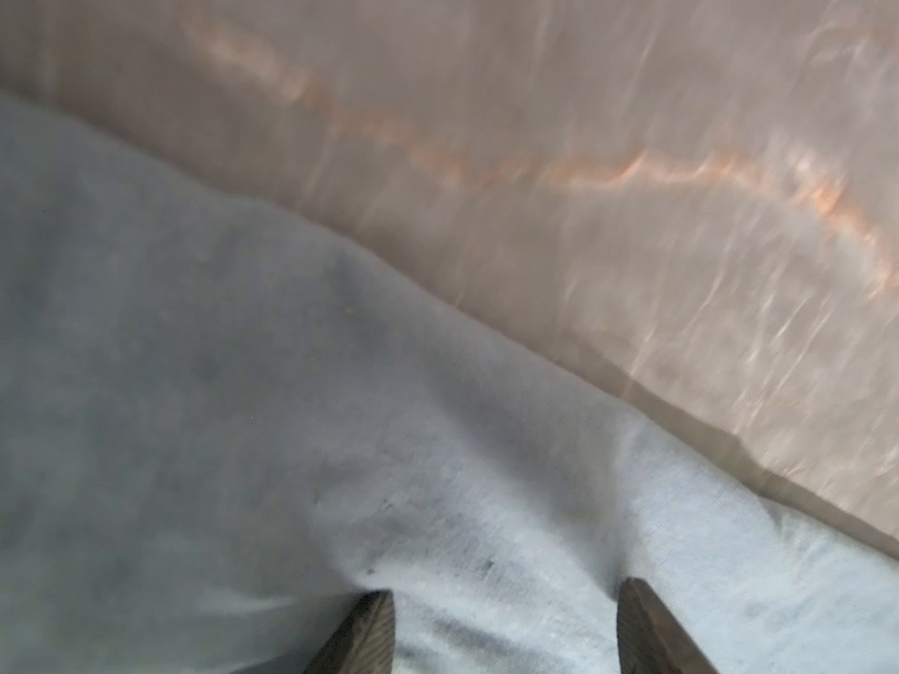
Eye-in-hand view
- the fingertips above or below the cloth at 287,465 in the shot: Below
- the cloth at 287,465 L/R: Left
